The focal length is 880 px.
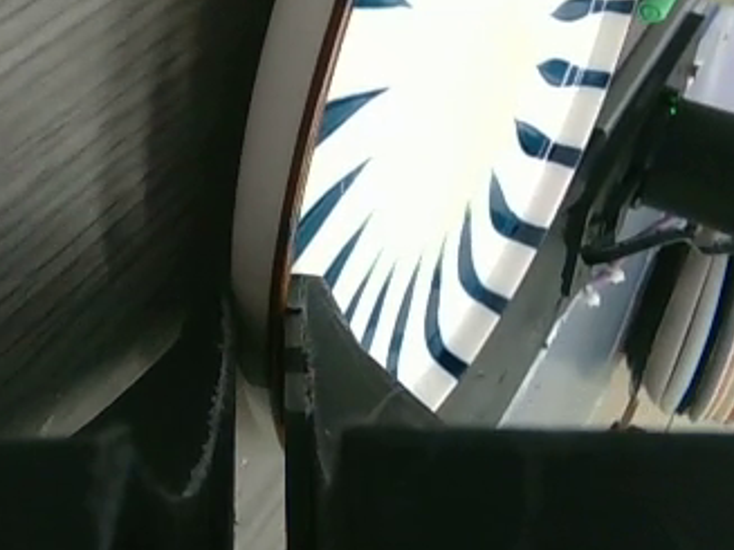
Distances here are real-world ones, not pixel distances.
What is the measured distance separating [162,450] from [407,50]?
0.11 meters

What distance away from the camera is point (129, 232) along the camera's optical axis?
0.12m

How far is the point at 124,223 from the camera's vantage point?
0.397 ft

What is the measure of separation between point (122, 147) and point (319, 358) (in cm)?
3.9

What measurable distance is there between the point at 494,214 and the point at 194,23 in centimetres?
15.3

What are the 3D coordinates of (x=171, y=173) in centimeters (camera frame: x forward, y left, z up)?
(12.6, 2.9, 1.5)

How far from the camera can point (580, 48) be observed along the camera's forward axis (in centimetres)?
26.2

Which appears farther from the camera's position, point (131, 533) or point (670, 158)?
point (670, 158)

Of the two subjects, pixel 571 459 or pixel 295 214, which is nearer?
pixel 571 459

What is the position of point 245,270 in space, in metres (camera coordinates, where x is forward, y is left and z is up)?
(0.124, 0.017, 0.001)

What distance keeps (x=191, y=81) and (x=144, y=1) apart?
0.057 ft

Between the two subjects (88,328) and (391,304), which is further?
(391,304)

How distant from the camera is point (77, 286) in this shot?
11.7cm

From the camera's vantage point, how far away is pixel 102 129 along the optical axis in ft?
0.36

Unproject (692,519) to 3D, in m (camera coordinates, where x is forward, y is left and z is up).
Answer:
(0.035, -0.012, -0.009)

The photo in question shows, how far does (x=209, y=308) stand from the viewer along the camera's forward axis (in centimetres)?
12.0

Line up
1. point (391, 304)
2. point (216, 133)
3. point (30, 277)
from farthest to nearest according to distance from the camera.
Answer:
1. point (391, 304)
2. point (216, 133)
3. point (30, 277)

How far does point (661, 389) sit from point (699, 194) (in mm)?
459

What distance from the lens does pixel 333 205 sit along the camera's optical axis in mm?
157

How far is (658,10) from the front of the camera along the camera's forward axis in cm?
38.6

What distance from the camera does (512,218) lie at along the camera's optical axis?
27.1cm

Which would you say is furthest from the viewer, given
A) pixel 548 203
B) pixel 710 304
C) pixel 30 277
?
pixel 710 304

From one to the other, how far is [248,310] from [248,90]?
0.04 m
